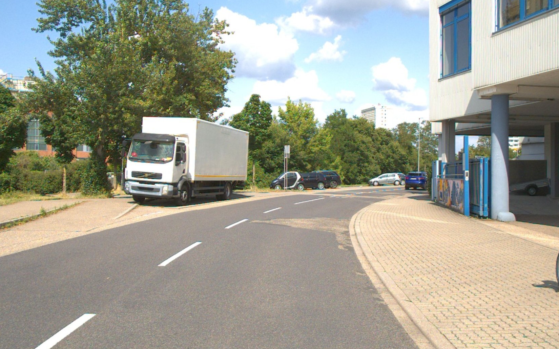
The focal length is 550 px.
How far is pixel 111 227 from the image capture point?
47.4ft

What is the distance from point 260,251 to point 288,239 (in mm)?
2143

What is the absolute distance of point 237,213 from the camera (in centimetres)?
1997

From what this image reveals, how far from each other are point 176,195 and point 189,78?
34.2ft

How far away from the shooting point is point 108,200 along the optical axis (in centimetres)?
2349

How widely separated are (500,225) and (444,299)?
10864mm

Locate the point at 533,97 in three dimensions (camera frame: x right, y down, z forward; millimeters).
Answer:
(8862, -2562, 19192)

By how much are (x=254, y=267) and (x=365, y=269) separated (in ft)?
6.31

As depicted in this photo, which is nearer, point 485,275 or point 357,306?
point 357,306

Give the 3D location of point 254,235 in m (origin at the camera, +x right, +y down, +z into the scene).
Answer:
(-0.62, 1.43, 13.49)

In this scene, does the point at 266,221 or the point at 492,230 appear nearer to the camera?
the point at 492,230

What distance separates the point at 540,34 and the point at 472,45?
321cm

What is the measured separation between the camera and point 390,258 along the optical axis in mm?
10373

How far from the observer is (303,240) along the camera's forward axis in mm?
12697

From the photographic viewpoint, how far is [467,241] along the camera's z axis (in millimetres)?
12839

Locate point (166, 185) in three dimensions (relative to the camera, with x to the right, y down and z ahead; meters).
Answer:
(-4.50, 0.43, 21.66)

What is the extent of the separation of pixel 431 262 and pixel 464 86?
16.8 m

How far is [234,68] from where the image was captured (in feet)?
106

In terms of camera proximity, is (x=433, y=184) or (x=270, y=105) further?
(x=270, y=105)

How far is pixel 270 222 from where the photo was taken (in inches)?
663

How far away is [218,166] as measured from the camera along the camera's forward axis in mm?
25754

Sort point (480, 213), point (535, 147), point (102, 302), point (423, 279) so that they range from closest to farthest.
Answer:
point (102, 302) < point (423, 279) < point (480, 213) < point (535, 147)

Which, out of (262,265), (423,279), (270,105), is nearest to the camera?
(423,279)
